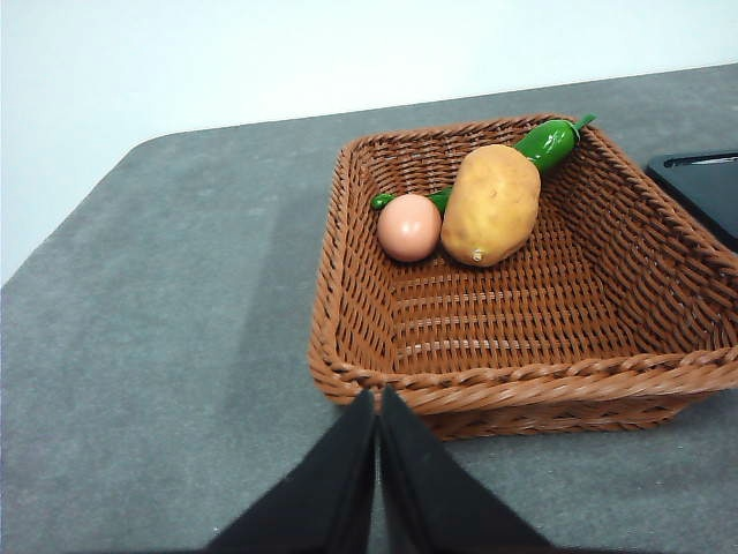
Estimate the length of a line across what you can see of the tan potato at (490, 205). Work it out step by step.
Actual size ~ 5.4 cm
Endpoints: (451, 193), (534, 220)
Apparent size = sqrt((534 - 451)**2 + (220 - 193)**2) = 87 px
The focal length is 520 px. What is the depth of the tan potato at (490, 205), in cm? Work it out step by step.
Distance from the camera = focal length * actual size / apparent size = 520 * 5.4 / 87 = 32.3 cm
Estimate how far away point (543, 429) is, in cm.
24.1
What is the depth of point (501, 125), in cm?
42.1
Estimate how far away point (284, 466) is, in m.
0.248
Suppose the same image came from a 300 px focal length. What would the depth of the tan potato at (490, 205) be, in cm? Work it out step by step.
Distance from the camera = focal length * actual size / apparent size = 300 * 5.4 / 87 = 18.6 cm
